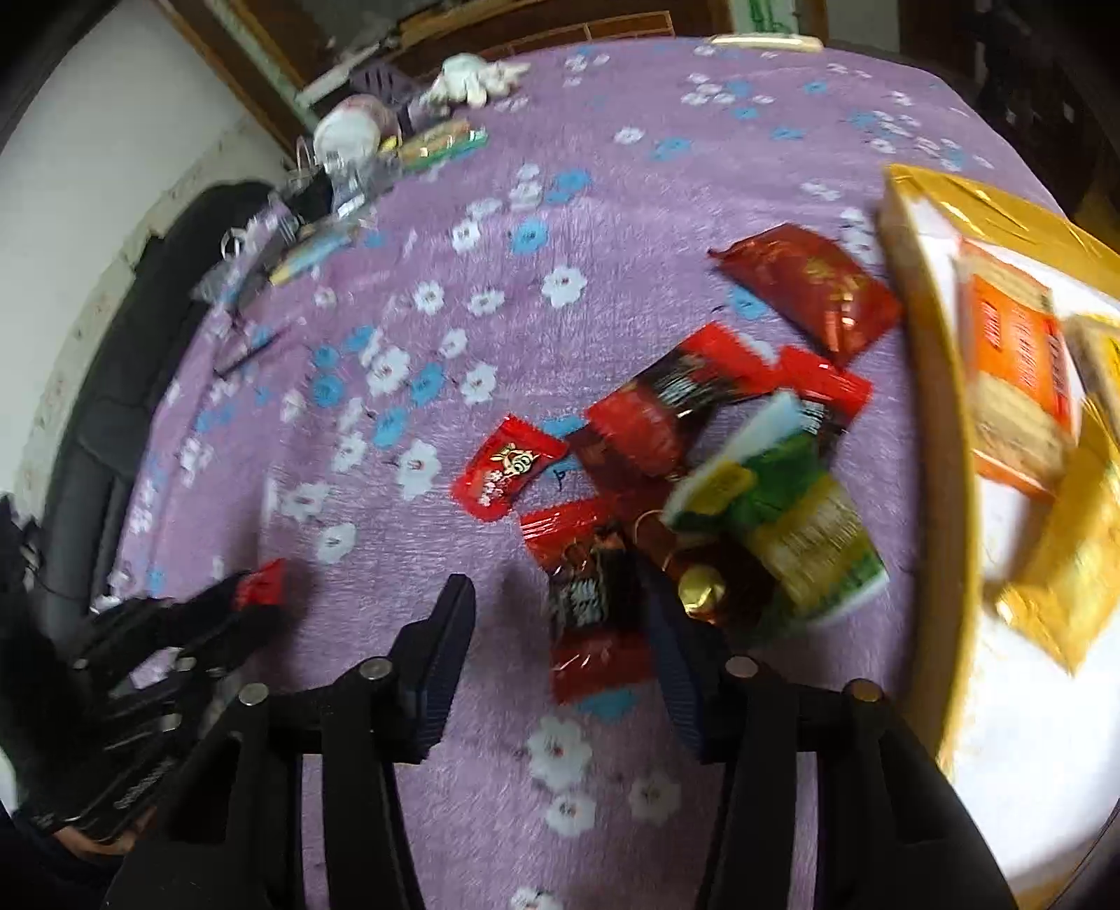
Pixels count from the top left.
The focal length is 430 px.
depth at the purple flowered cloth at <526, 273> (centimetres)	20.7
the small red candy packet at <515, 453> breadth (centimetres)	2.2
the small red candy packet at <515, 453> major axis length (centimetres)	4.1
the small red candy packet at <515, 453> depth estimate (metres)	0.153
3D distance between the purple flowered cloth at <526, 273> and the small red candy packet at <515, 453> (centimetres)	11.0
